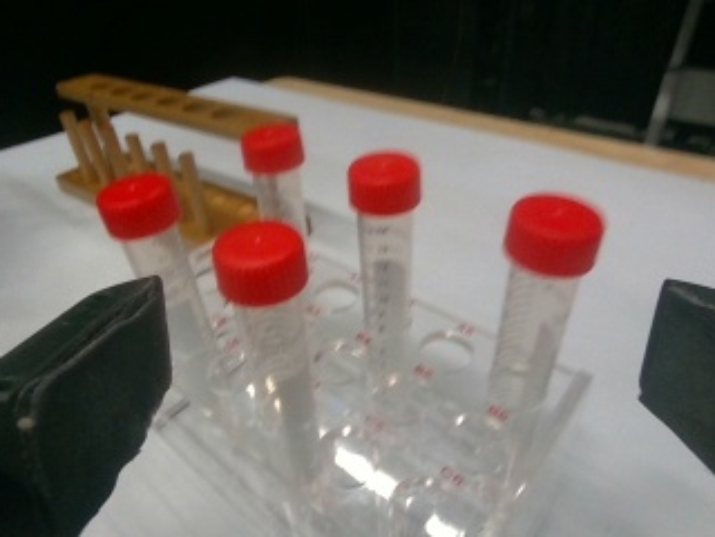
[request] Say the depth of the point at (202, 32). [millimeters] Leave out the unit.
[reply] 1325
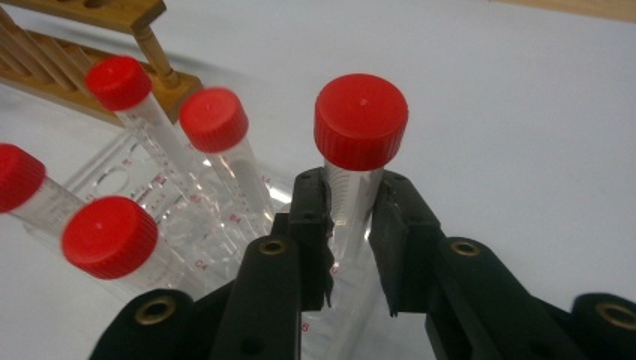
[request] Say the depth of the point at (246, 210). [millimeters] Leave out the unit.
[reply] 138
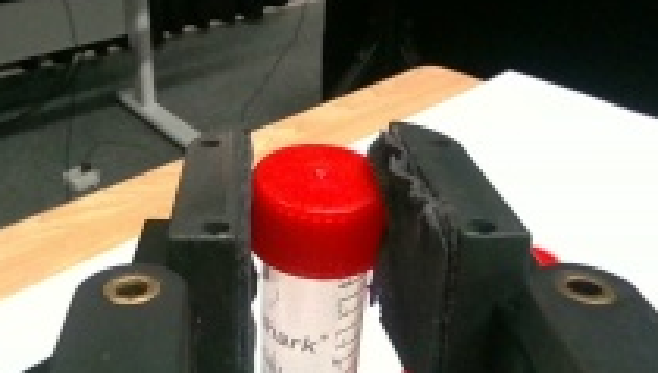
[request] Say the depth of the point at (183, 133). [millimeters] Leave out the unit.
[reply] 1791
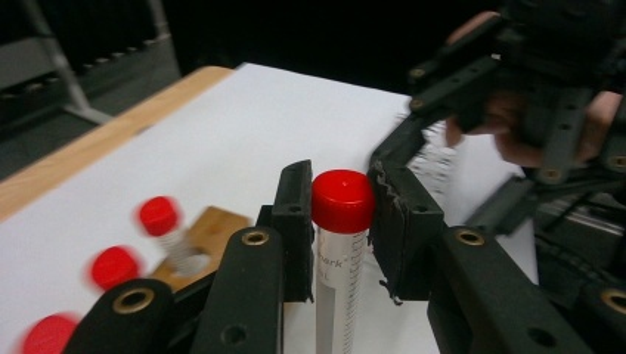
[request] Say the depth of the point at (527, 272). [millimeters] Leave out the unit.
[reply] 292
